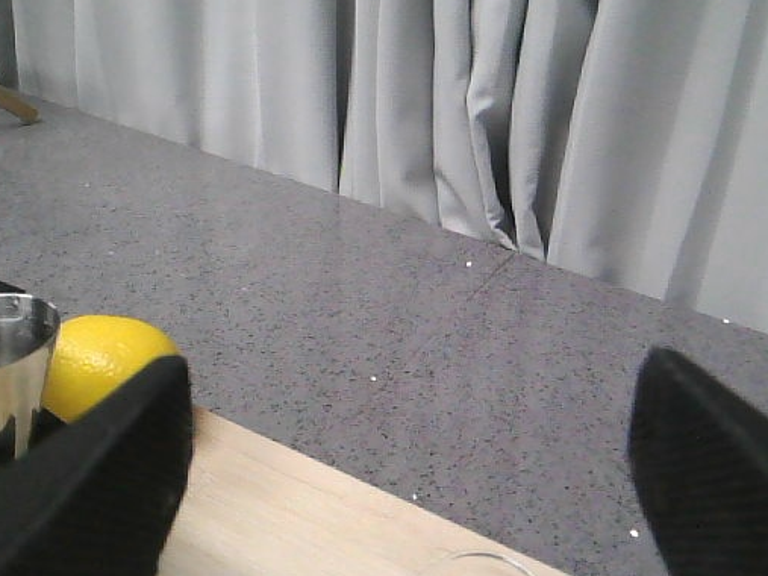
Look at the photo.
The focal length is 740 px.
Operator: How far do the fingertips need to slide left or right to match up with the lemon at pixel <100, 347>?
1: 16.2 cm left 2: 16.2 cm right
Robot: 1
Operator: If the gripper moves 30 cm in the direction it points, is it still short of the lemon at pixel <100, 347>, or not?
1: Yes 2: No
Robot: 2
